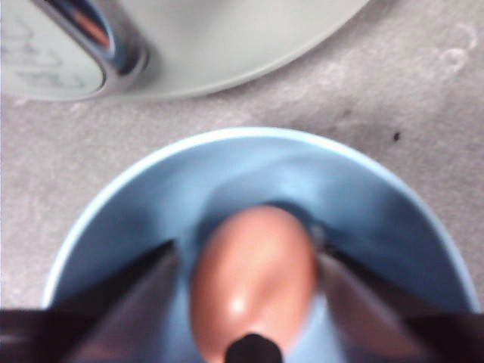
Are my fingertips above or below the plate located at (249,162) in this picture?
Below.
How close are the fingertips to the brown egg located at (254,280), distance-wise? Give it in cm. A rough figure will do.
2 cm.
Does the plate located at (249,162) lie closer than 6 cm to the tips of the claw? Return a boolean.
True
